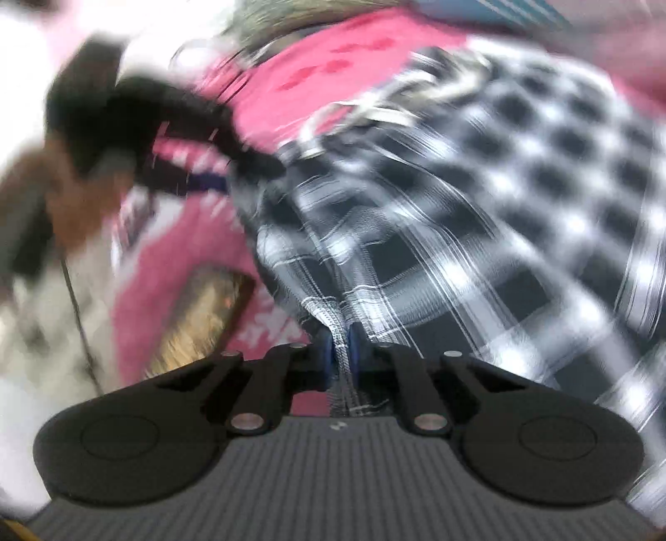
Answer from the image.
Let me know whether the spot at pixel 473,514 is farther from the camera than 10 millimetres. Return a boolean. True
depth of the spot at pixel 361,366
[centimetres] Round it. About 10 centimetres.
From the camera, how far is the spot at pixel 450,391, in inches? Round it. About 3 inches.
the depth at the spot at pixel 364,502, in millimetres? About 40 millimetres.
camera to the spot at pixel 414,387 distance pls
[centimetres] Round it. About 8 centimetres.
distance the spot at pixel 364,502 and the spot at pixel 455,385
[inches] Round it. About 2 inches.
